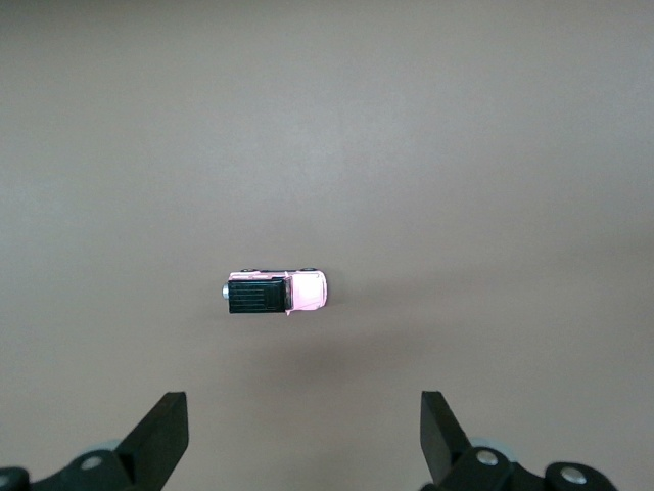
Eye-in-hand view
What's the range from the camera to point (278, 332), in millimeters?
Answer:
547 mm
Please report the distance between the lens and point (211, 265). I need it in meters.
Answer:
0.538 m
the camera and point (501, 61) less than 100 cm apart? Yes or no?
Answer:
yes
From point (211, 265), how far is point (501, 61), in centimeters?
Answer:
46.7 cm
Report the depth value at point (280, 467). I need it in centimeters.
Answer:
56.5 cm
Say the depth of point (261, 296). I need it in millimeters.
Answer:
492 mm
